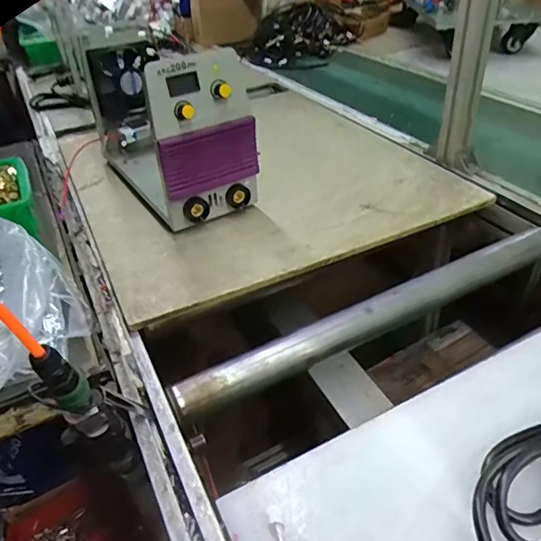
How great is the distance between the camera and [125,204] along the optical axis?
0.77 m

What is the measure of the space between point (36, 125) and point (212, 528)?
1.04m

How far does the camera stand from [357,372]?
820 millimetres

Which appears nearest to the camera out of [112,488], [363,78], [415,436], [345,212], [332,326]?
[415,436]

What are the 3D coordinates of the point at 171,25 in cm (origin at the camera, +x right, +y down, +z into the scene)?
(-40.2, -99.9, 195.3)

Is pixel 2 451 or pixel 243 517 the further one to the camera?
pixel 2 451

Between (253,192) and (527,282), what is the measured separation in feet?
2.79

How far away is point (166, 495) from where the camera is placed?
0.42 meters

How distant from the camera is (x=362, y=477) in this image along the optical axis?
0.43 meters

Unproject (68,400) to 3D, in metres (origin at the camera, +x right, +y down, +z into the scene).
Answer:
(-0.169, 0.108, 0.400)

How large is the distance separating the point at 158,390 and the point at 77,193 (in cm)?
47.9

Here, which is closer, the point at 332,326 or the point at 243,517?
the point at 243,517

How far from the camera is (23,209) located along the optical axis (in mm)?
736

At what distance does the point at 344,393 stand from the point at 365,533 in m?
0.42

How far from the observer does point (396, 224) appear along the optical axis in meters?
0.73

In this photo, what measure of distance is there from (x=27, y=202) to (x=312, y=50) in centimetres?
114.9

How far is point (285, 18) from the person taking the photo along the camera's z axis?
161.8 centimetres

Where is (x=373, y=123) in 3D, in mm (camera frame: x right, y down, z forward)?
(228, -326, 1062)

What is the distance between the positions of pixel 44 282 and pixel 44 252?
0.04 meters

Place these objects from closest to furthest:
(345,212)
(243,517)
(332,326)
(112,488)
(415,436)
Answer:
(243,517) → (415,436) → (332,326) → (112,488) → (345,212)

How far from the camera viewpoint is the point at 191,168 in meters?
0.68

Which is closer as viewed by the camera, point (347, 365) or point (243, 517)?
point (243, 517)

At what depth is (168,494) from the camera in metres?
0.43
